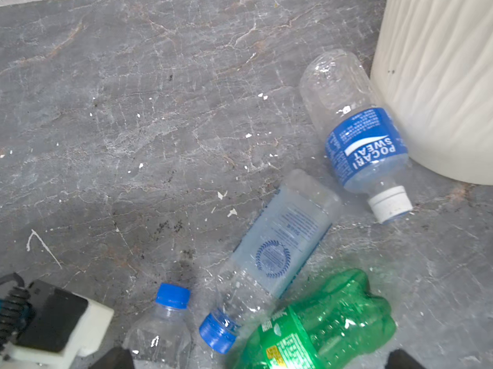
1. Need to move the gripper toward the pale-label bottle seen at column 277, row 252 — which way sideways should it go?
right
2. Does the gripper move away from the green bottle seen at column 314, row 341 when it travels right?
nope
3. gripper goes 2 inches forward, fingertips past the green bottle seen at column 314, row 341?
nope
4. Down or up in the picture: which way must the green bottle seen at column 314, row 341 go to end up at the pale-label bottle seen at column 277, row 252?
up
